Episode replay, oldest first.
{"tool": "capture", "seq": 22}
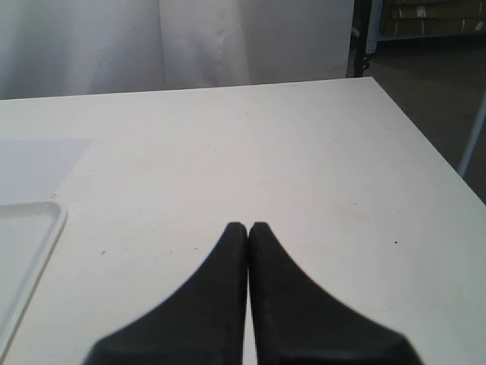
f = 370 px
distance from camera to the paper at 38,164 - 0.487 meters.
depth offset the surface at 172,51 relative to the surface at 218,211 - 0.401 meters.
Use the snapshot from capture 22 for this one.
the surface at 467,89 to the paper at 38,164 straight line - 2.681 meters.
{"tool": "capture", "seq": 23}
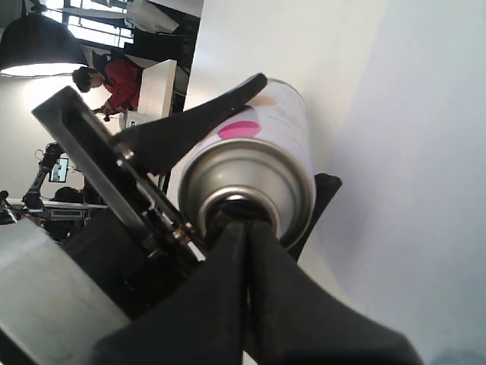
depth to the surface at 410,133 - 0.201 meters.
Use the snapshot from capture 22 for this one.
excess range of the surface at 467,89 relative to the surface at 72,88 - 1.638 meters.
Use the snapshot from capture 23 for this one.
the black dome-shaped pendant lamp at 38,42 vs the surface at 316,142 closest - The surface at 316,142.
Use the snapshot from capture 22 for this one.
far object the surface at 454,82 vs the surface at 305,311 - The surface at 454,82.
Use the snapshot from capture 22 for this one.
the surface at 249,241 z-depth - 0.102 meters.
